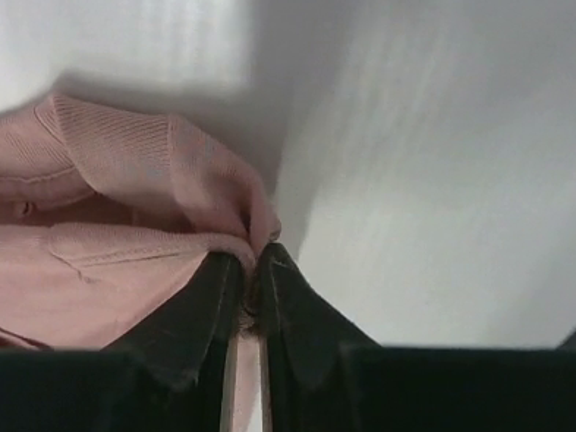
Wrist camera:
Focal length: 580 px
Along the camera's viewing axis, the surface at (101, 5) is 115 mm out.
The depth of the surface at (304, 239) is 170 mm.
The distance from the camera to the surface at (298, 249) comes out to 174 mm.
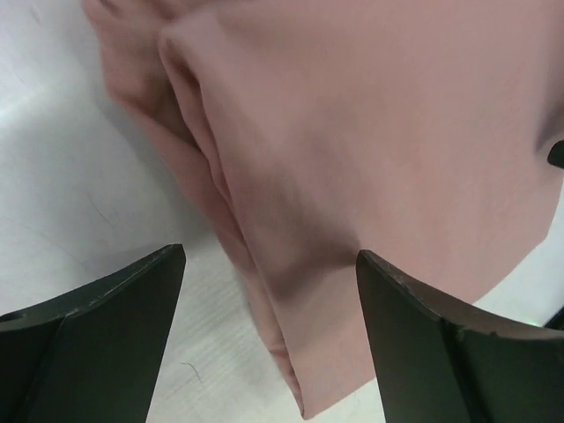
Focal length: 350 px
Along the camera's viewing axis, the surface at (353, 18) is 139 mm out.
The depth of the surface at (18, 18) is 108 mm.
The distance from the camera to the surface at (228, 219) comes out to 147 mm.
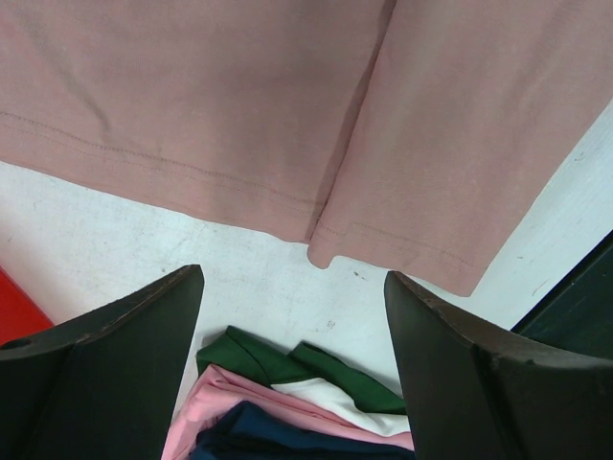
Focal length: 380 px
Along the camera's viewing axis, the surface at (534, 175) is 223 mm out.
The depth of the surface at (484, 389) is 66 mm.
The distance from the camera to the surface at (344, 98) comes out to 196 mm.
